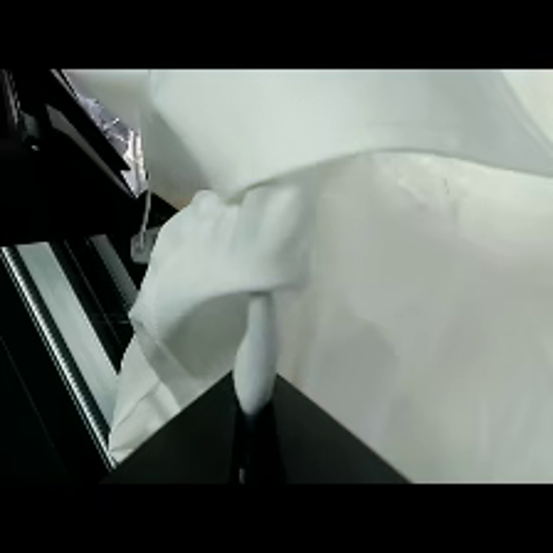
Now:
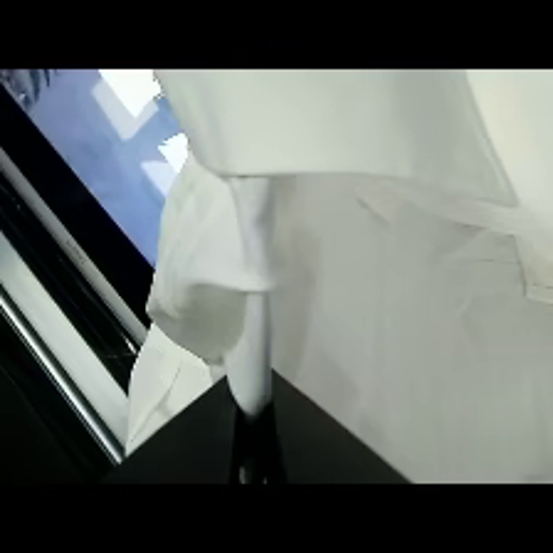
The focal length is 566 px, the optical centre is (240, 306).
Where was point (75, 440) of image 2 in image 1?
[57, 411]
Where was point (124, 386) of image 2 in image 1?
[116, 365]
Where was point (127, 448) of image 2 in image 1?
[108, 429]
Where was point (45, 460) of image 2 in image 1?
[23, 426]
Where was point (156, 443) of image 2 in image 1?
on the gripper
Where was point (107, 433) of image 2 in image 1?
[91, 410]
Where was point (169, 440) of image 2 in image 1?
on the gripper
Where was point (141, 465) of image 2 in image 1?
on the gripper
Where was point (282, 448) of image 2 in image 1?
on the gripper
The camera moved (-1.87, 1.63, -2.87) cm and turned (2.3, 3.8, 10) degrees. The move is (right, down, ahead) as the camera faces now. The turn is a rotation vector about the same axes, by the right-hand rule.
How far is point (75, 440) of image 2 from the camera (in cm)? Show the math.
Same point in image 1: (57, 411)
Lens distortion: small
Corrected for the turn = (57, 411) rotated by (-2.3, -3.8, -10) degrees = (37, 472)
Disparity in x = 37 - 75 = -38 px
Pixels from centre = 37 - 240 = -203 px
Depth = (focal length * move right - pixels from centre * move ahead) / disparity = (566 * (-1.87) - (-203) * (-2.87)) / (-38) = (-1058.42 - 582.61) / (-38) = -1641.03 / (-38) = 43.2 cm
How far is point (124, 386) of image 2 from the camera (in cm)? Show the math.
Same point in image 1: (116, 365)
Lens distortion: small
Corrected for the turn = (116, 365) rotated by (-2.3, -3.8, -10) degrees = (90, 414)
Disparity in x = 90 - 124 = -34 px
Pixels from centre = 90 - 240 = -150 px
Depth = (focal length * move right - pixels from centre * move ahead) / disparity = (566 * (-1.87) - (-150) * (-2.87)) / (-34) = (-1058.42 - 430.5) / (-34) = -1488.92 / (-34) = 43.8 cm
